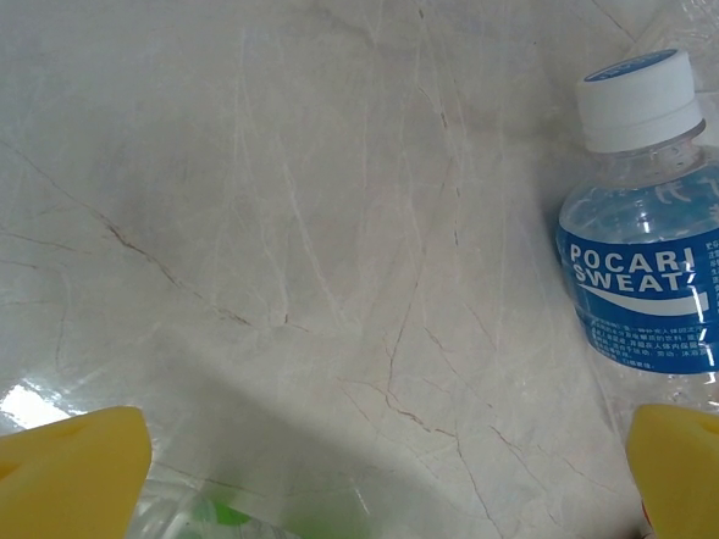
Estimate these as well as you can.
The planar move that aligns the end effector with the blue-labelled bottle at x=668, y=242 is 8 cm to the right and 2 cm up.
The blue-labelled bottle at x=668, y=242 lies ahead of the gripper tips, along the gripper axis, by 5 cm.
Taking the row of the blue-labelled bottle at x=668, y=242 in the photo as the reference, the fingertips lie below it.
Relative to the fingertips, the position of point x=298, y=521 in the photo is lower.
